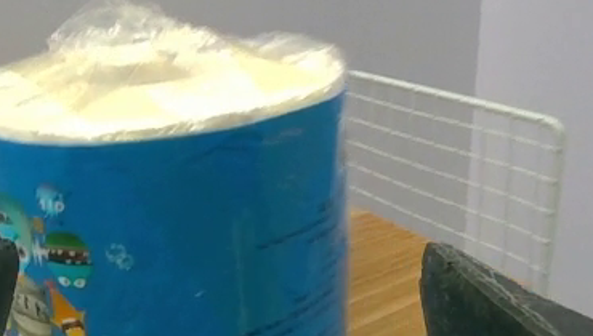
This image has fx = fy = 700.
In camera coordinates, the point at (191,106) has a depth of 16 centimeters.
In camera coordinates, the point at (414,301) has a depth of 27 centimeters.
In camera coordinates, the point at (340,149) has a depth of 19 centimeters.
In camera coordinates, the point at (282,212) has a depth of 17 centimeters.
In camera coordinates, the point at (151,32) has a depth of 21 centimeters.
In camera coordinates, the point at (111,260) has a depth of 15 centimeters.
